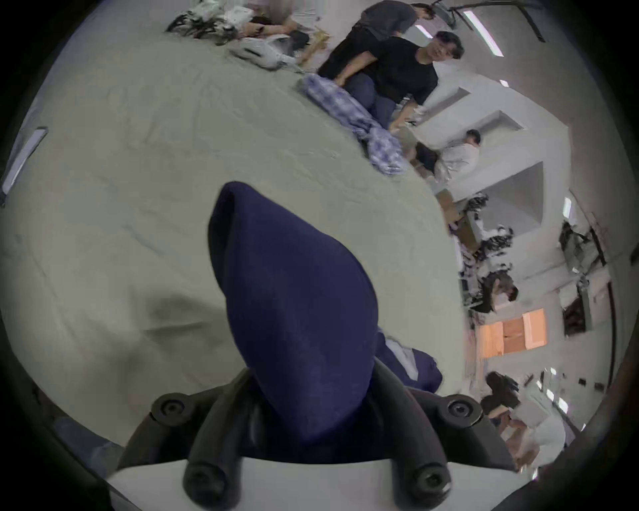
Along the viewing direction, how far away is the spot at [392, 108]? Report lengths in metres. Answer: Close to 0.890 m.
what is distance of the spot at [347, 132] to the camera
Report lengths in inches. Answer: It's about 21.1 in away.
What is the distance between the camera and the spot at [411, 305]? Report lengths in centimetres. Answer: Close to 42.9 cm.
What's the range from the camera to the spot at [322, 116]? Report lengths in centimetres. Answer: I'd say 46.9 cm.
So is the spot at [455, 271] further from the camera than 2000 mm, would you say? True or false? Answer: false
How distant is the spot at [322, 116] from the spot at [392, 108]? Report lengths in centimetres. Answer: Somewhere around 79.4 cm.
